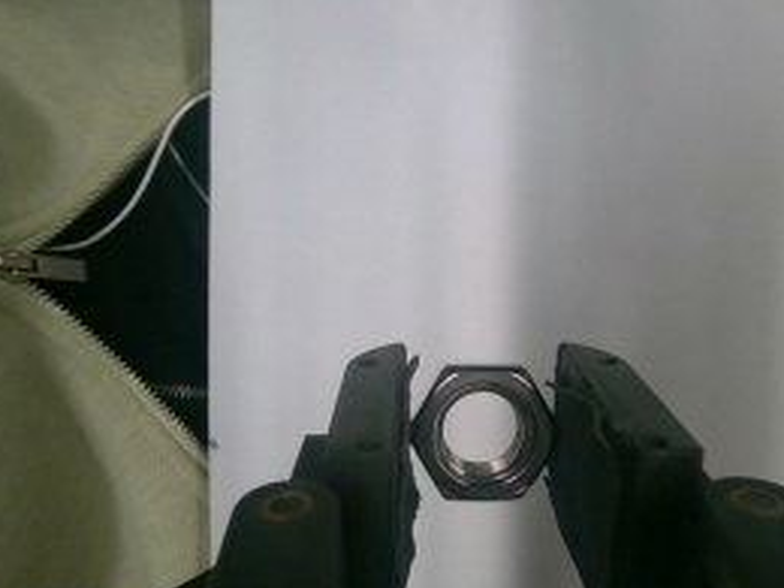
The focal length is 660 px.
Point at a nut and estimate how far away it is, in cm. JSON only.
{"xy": [490, 480], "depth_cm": 9.2}
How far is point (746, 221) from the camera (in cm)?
22.3
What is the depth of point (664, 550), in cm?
7.6
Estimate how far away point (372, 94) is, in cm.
22.1
